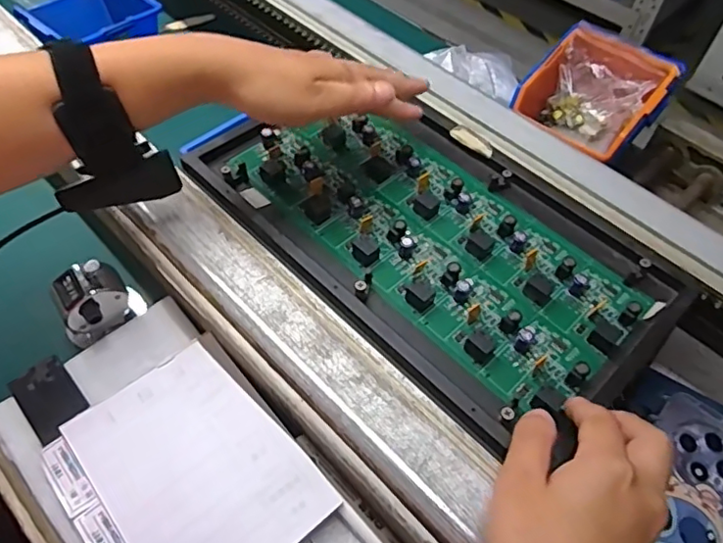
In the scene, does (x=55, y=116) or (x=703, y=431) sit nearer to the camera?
(x=55, y=116)

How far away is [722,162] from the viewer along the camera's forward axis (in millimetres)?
562

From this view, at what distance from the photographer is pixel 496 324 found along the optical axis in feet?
1.196

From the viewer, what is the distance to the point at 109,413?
1.157 ft

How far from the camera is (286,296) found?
1.159 ft

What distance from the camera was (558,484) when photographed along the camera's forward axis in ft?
0.792

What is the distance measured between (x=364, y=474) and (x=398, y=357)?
0.072m

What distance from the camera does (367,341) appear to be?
0.344m

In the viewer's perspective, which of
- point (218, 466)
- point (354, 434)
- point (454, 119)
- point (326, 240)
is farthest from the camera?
point (454, 119)

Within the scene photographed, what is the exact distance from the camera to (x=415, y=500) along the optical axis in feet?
0.942

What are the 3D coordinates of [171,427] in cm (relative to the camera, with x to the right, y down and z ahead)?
(-11.7, 9.6, 35.1)

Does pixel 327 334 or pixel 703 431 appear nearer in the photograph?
pixel 327 334

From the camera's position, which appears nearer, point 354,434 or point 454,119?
point 354,434

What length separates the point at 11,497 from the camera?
0.327 metres

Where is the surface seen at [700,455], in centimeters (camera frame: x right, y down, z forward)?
(23.4, 12.7, 39.3)

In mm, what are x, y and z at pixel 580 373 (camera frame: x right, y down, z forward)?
(128, 60, 333)

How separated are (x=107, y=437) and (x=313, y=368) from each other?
136 millimetres

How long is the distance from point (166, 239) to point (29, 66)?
0.127 meters

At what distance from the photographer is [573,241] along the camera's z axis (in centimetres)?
41.5

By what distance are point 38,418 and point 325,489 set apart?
7.34 inches

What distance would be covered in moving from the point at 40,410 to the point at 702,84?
218.8cm

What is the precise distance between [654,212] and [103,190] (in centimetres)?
38.3

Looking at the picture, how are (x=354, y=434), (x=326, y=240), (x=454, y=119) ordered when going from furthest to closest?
1. (x=454, y=119)
2. (x=326, y=240)
3. (x=354, y=434)
